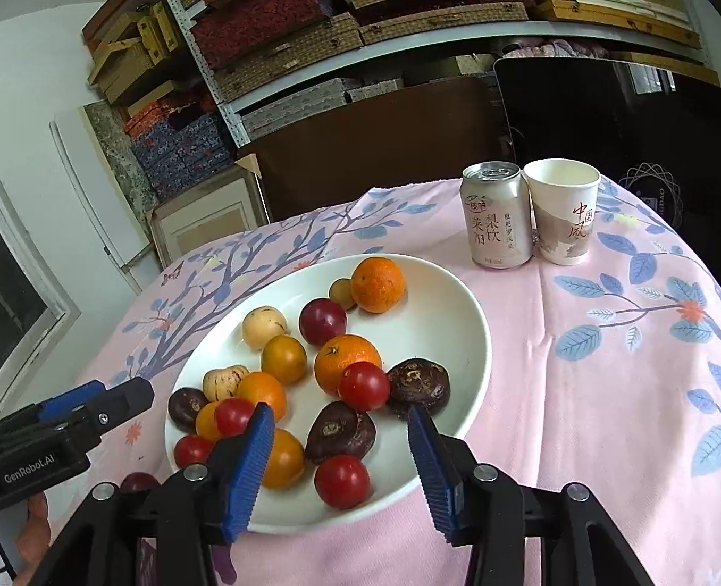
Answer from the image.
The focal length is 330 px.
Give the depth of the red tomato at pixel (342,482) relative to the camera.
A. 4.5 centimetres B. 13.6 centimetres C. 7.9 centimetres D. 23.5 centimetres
B.

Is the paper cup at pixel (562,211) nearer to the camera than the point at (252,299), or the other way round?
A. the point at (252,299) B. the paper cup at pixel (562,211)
B.

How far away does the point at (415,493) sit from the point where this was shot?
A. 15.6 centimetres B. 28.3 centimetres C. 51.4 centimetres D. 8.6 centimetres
A.

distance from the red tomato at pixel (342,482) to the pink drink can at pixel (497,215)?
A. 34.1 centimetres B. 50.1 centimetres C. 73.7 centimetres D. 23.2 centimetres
D.

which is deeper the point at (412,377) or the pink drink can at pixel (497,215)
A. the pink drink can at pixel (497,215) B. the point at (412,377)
A.

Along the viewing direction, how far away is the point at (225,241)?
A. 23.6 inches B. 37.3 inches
A.

